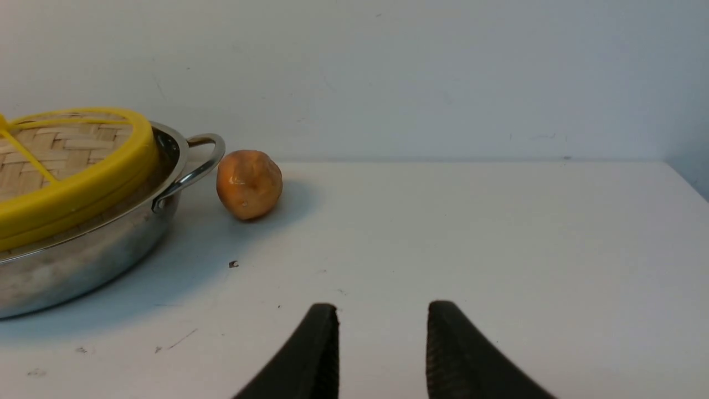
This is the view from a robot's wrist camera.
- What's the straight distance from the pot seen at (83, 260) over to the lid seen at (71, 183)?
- 2.3 inches
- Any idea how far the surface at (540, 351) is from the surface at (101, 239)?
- 12.6 inches
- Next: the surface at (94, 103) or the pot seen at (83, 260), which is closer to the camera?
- the pot seen at (83, 260)
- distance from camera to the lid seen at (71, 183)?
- 14.1 inches
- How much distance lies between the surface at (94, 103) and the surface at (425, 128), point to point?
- 15.6 inches
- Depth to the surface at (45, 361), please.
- 13.8 inches
